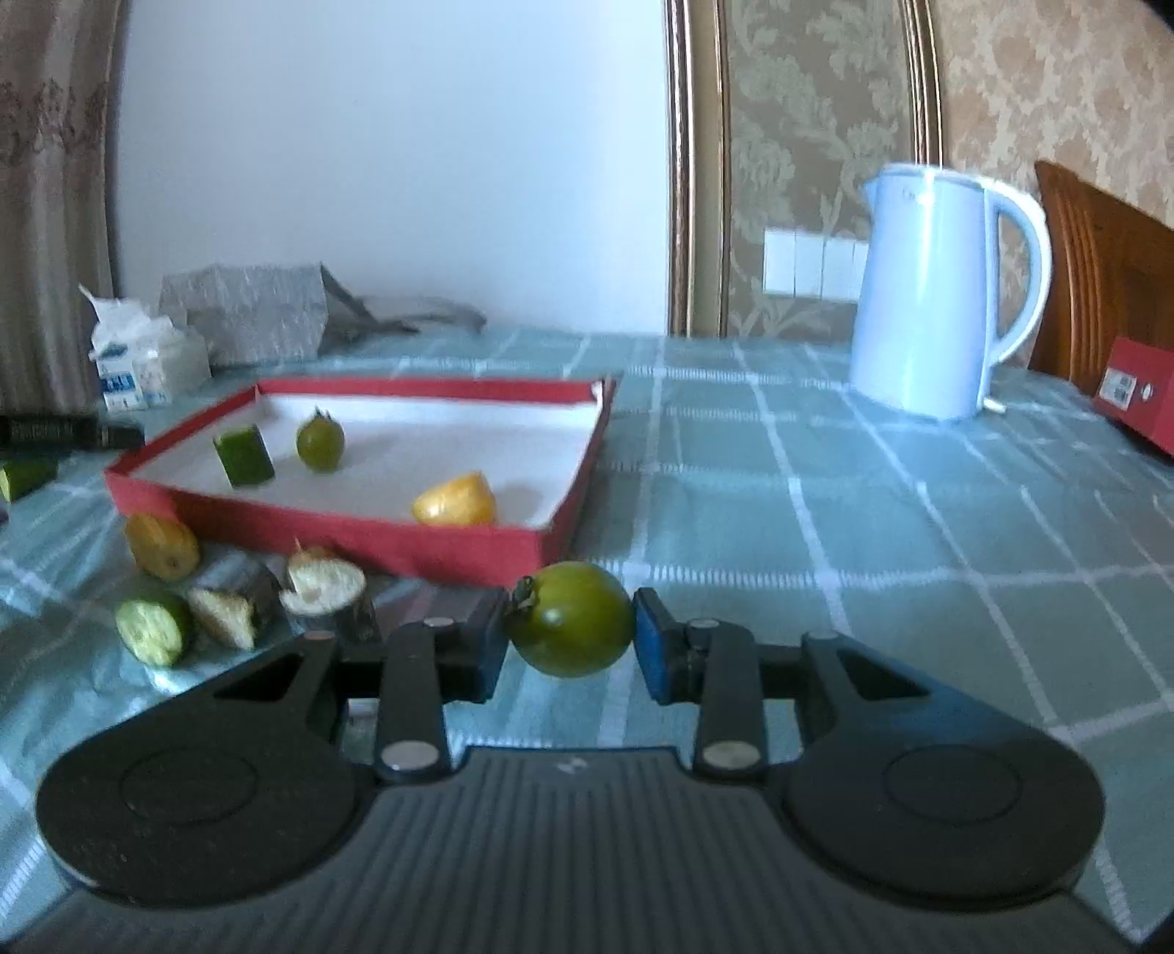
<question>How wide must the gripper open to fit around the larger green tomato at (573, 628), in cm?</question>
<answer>Around 2.7 cm, I'd say.</answer>
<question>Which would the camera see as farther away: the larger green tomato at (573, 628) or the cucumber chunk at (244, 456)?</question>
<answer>The cucumber chunk is further.</answer>
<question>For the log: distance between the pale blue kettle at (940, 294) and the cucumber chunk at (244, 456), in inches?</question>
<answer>approx 22.4 in</answer>
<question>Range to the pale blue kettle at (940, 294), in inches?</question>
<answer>Maybe 15.5 in.</answer>
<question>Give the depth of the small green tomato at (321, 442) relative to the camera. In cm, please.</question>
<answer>The camera is 32.7 cm from the small green tomato at (321, 442).</answer>
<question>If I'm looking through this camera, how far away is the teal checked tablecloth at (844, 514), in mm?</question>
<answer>It's about 283 mm away.</answer>
